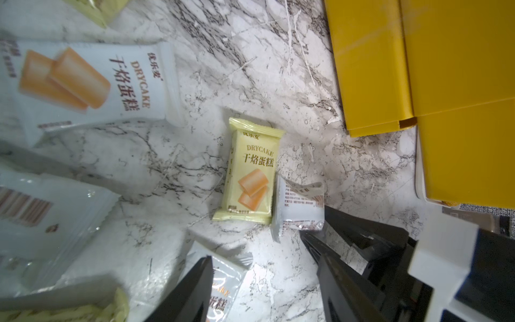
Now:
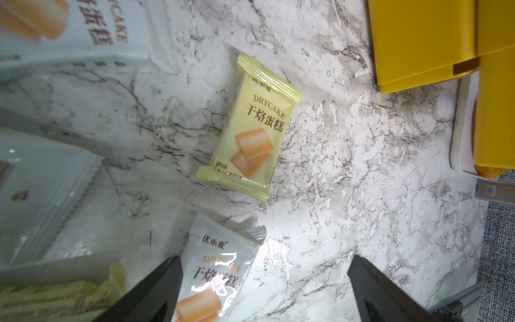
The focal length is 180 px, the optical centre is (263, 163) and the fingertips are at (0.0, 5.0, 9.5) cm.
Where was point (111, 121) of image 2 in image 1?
[128, 164]
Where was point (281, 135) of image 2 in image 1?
[273, 169]
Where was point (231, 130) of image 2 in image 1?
[235, 178]
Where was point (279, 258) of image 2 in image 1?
[264, 283]
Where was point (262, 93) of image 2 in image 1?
[253, 142]
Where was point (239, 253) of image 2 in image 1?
[228, 278]
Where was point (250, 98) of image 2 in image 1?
[244, 149]
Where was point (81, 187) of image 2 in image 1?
[99, 220]
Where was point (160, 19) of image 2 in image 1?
[175, 89]
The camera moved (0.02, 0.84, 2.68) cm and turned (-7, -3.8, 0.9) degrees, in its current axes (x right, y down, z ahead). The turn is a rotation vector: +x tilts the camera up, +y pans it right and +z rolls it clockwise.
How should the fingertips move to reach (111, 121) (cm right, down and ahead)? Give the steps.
Match in image 1: (128, 164)
Lens distortion: small
Without the rotation = (128, 164) rotated by (7, 3.8, -0.9) degrees = (145, 144)
Parallax in x = 145 - 111 = 34 px
Pixels from centre = 145 - 263 = -118 px
Depth = (focal length · move right - pixels from centre · move ahead) / parallax = (180 · 0.02 - (-118) · 2.68) / 34 = (3.6 - (-316.24)) / 34 = 319.84 / 34 = 9.4 cm
Right of the camera = (x - centre x) · depth / focal length = (111 - 263) · 9.4 / 180 = -7.9 cm
Down from the camera = (y - centre y) · depth / focal length = (121 - 163) · 9.4 / 180 = -2.2 cm
From the fingertips = (right, down, depth) - fingertips = (-7.9, -2.2, 9.4) - (0.0, 5.0, 9.5) = (-7.9, -7.2, -0.1) cm
Between the fingers? no
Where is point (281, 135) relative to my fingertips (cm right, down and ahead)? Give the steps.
Match in image 1: (273, 169)
Lens distortion: small, but non-square pixels can throw off triangulation
Depth by eye ≈ 12.9 cm
Right of the camera = (x - centre x) · depth / focal length = (281 - 263) · 12.9 / 180 = 1.3 cm
Down from the camera = (y - centre y) · depth / focal length = (135 - 163) · 12.9 / 180 = -2.0 cm
From the fingertips = (right, down, depth) - fingertips = (1.3, -2.0, 12.9) - (0.0, 5.0, 9.5) = (1.3, -7.0, 3.4) cm
Between the fingers? no
